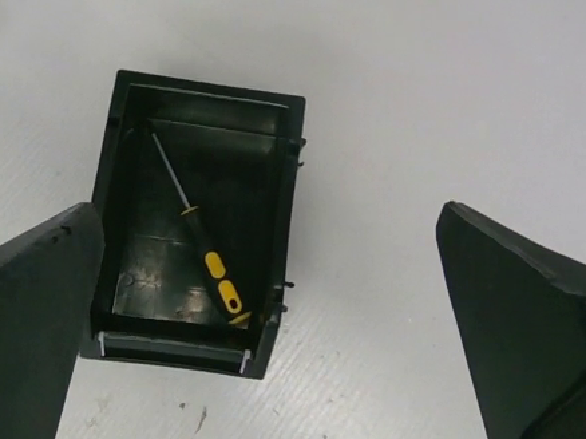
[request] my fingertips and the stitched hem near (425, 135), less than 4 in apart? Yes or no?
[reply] I can't see the stitched hem here.
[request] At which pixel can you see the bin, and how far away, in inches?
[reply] (110, 166), 13.8 in
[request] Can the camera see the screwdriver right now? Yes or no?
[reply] yes
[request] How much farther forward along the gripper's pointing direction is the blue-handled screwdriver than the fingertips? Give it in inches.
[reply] I can't answer that: there isn't a blue-handled screwdriver in the photo.
